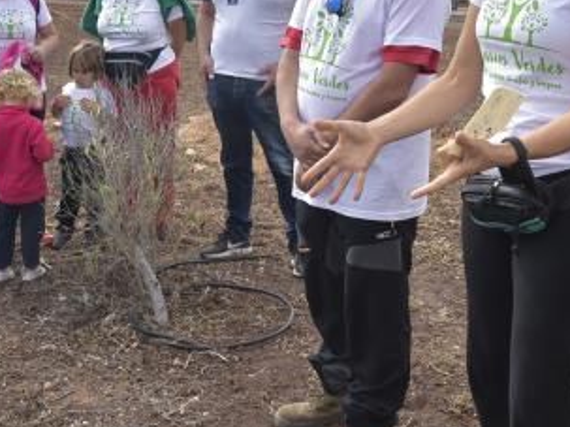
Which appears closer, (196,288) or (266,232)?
(196,288)

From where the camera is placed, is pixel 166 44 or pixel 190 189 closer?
pixel 166 44

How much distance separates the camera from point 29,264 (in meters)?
5.03

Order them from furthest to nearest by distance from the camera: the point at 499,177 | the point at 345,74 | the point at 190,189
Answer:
the point at 190,189, the point at 345,74, the point at 499,177

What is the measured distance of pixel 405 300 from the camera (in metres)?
2.98

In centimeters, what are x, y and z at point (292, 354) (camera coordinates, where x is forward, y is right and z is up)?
(414, 4, -62)

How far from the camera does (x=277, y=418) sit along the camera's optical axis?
3.48 m

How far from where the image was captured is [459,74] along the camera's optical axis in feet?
7.91

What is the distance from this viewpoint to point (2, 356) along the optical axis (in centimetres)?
415

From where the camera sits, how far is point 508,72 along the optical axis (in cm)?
215

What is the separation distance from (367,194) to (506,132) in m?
0.76

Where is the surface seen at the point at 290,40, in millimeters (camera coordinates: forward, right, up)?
(3220, 21, 595)

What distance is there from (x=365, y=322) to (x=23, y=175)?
2.44 metres

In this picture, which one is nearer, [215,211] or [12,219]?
[12,219]

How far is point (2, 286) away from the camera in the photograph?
4993mm

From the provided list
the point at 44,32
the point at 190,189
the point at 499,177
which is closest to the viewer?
the point at 499,177

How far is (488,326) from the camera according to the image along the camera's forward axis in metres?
2.34

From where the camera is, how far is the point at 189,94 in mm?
12498

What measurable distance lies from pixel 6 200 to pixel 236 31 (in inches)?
57.1

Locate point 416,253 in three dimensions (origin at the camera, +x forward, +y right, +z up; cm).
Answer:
(553, 78, -23)

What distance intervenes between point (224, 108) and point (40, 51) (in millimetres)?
1268

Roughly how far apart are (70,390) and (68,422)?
0.30m

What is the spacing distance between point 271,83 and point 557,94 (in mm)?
2907
